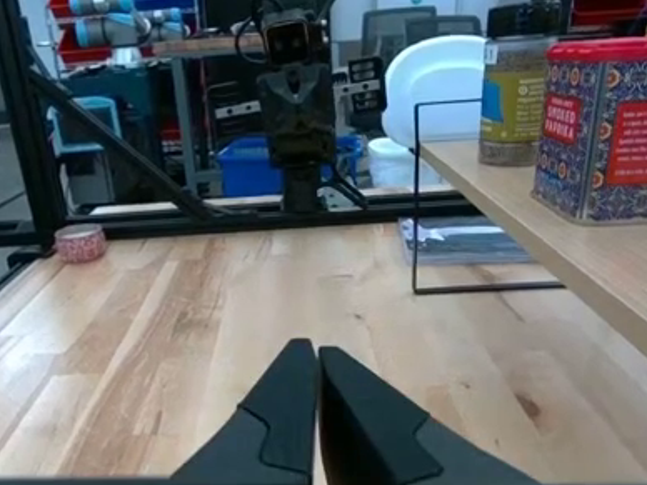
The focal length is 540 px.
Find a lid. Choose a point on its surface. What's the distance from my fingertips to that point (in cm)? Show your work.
Where the fingertips would meet: at (318, 366), depth ~ 10.9 cm
Lid: at (524, 19), depth ~ 34.4 cm
Forward = object depth - fingertip depth = 34.4 - 10.9 = 23.5 cm
Right of the fingertips ~ 15.5 cm
Down from the fingertips ~ -18.2 cm
Straight-line distance = sqrt(forward**2 + right**2 + down**2) = sqrt(23.5**2 + 15.5**2 + (-18.2)**2) = 33.5 cm
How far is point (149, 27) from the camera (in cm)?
283.3
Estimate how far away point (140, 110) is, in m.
2.519
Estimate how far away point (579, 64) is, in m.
0.247
